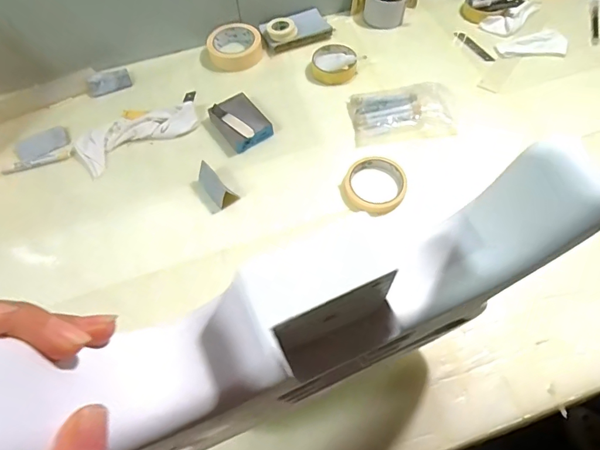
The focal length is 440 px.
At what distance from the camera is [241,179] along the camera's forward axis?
67.7 cm

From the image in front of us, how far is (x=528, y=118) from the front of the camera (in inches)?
27.46

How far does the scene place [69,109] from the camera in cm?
75.5

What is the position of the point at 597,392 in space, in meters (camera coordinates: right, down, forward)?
(0.345, 0.195, 0.509)

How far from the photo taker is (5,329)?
0.415 feet

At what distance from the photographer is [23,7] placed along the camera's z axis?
0.684m

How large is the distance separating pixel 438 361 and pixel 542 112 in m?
0.449

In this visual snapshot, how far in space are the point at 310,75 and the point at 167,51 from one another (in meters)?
0.307

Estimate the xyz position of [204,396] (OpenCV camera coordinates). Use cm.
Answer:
(-3.7, 6.7, 17.1)

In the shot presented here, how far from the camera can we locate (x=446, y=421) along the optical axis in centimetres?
49.4

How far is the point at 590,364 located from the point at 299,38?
683mm

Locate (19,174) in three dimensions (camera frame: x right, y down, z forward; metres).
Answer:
(-0.440, -0.080, 0.688)

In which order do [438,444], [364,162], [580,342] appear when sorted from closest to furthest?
[438,444]
[580,342]
[364,162]

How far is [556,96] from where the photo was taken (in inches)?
28.65

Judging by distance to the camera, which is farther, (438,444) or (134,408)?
(438,444)

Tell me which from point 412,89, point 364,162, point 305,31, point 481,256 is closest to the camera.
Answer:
point 481,256

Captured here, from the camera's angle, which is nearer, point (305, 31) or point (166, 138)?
point (166, 138)

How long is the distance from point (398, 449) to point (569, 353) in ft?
0.783

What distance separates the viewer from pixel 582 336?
538mm

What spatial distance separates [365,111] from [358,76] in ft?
0.308

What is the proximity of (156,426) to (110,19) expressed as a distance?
81.0 centimetres

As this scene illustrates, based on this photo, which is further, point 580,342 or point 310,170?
point 310,170

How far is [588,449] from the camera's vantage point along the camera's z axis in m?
1.057
